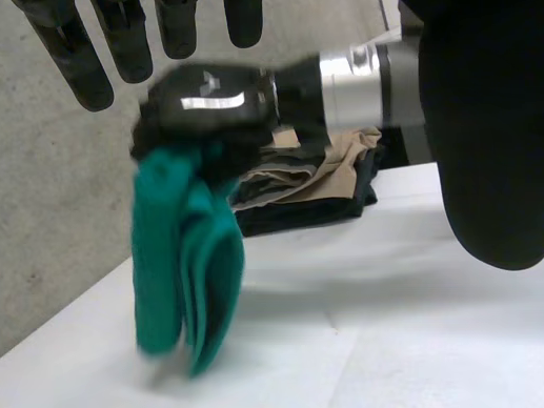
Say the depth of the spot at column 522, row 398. 29.0 centimetres.
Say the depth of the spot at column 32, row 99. 69.4 centimetres.
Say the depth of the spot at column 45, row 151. 70.6 centimetres.
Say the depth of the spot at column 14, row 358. 59.8 centimetres.
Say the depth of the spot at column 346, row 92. 32.3 centimetres.
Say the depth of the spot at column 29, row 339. 64.0 centimetres.
